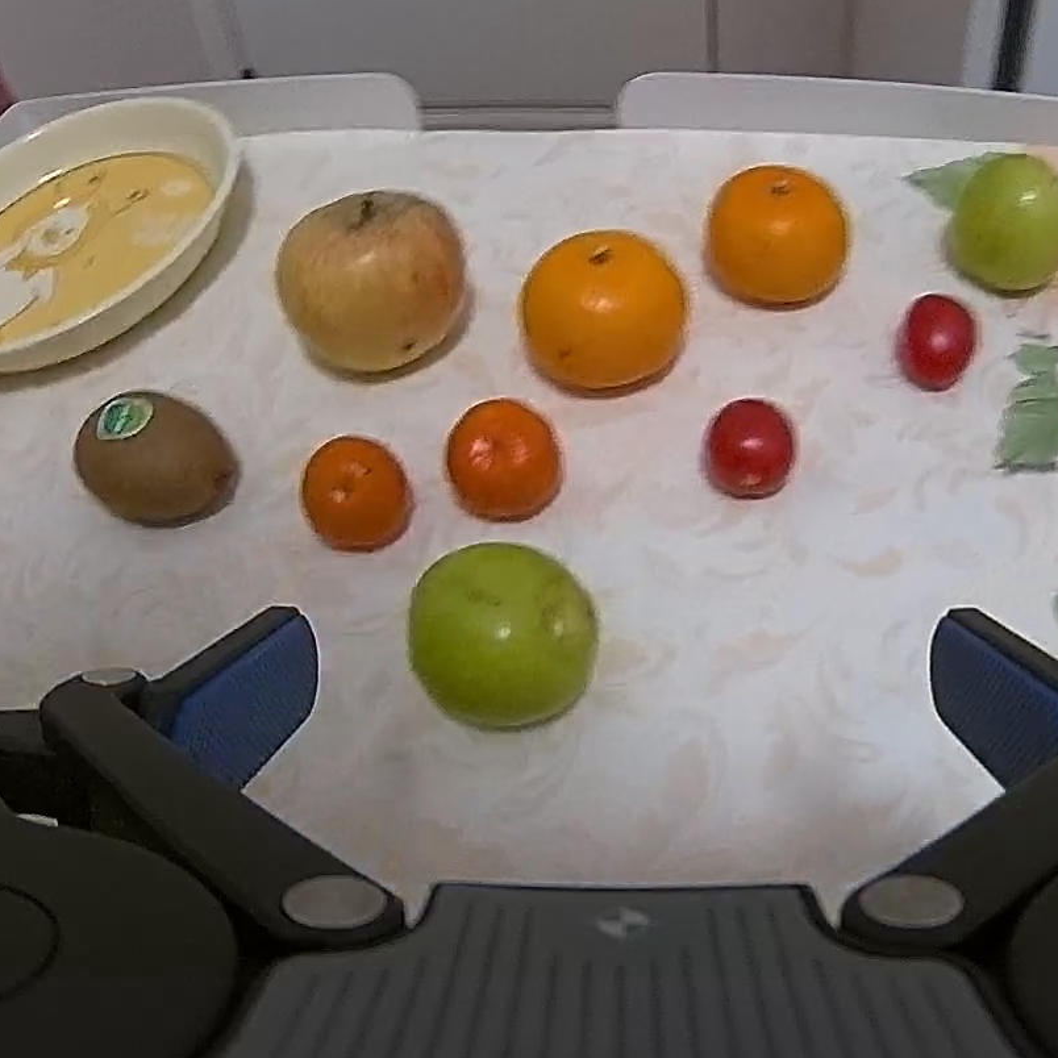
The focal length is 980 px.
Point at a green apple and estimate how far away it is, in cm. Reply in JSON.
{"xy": [499, 624], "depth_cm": 25.2}
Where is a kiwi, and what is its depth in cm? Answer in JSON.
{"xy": [148, 452], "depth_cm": 31.6}
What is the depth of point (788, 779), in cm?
26.1
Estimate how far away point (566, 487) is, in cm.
33.6
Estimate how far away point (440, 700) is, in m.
0.261
